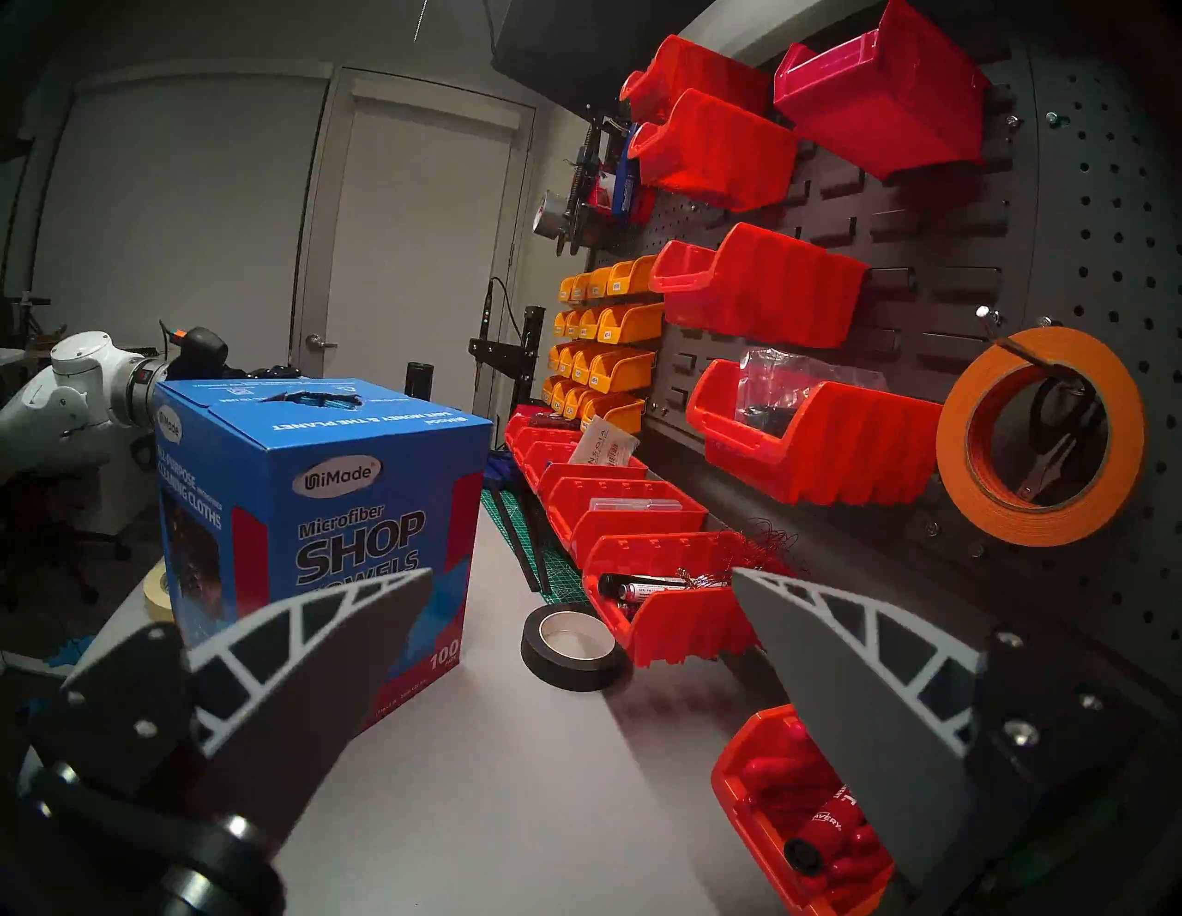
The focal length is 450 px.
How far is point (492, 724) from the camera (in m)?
0.355
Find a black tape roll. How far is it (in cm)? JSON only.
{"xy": [568, 647], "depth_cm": 44.6}
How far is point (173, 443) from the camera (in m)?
0.248
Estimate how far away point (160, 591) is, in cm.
35.9
